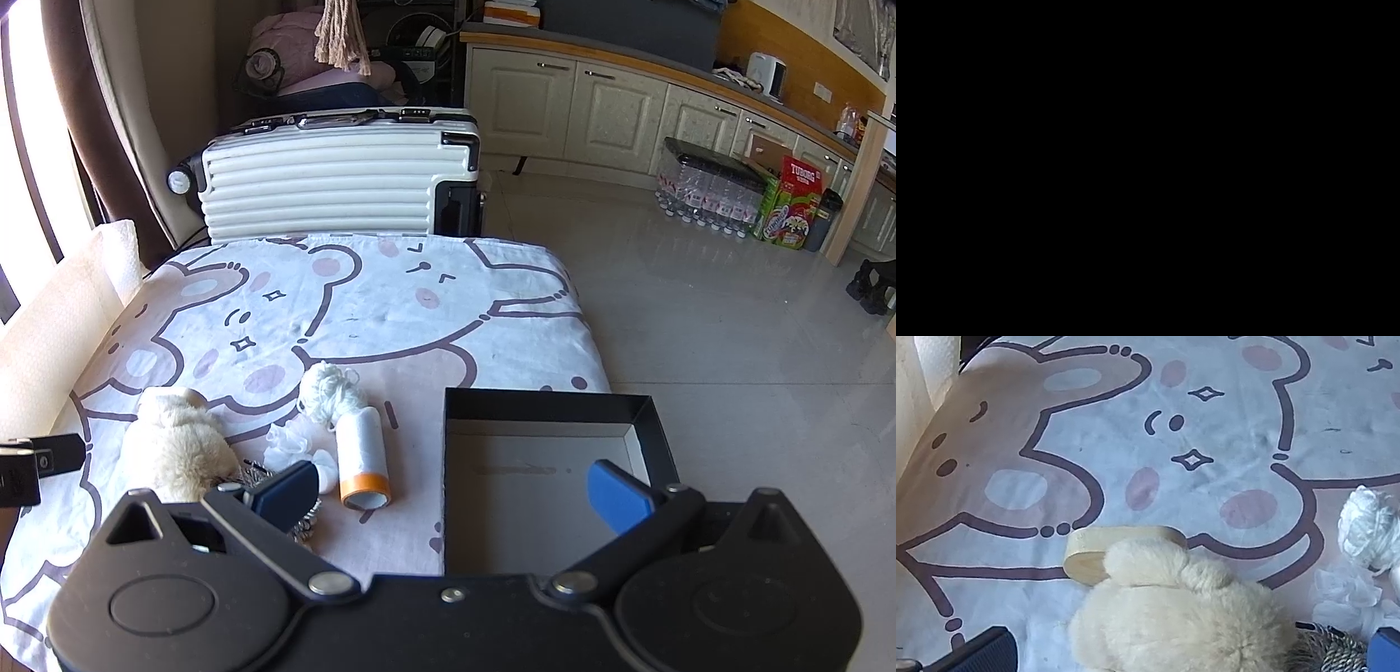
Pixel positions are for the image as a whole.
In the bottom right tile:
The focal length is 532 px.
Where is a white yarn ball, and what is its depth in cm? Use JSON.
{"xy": [1376, 523], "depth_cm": 37.3}
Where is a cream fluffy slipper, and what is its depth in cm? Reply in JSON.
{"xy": [1180, 634], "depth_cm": 29.2}
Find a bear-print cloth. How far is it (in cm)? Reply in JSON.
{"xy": [1230, 430], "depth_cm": 50.8}
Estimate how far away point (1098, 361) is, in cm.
59.3
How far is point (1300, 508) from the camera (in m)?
0.444
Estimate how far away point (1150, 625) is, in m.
0.300
